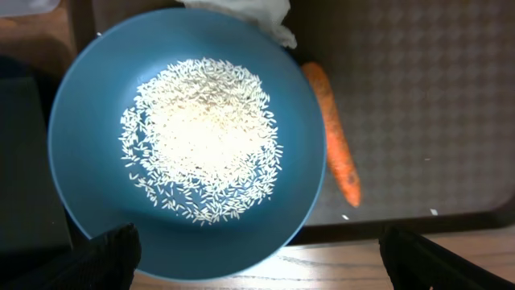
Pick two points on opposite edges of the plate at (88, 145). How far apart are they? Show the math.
Actual span: about 20.2 cm
Edges: (70, 67), (306, 218)
Span in pixels = sqrt((306 - 70)^2 + (218 - 67)^2) = 280 px
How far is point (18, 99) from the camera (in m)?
0.23
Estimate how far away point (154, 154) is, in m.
0.23
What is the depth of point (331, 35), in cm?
22.9
